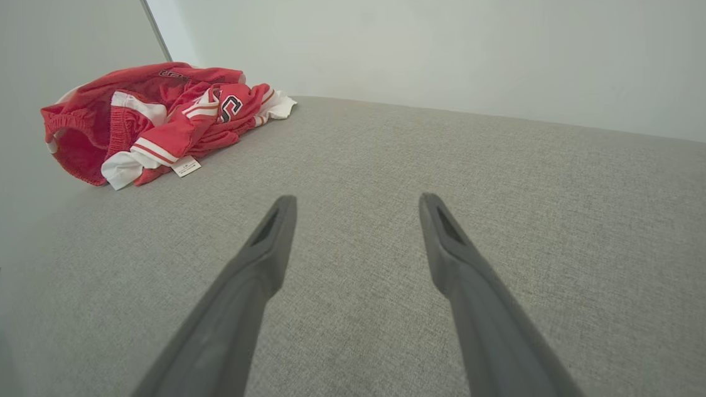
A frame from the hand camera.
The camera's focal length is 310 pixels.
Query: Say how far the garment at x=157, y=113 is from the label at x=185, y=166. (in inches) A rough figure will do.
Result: 3 inches
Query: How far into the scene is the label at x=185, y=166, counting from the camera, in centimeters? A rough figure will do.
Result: 37 centimeters
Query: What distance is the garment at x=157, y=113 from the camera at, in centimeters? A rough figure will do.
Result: 38 centimeters
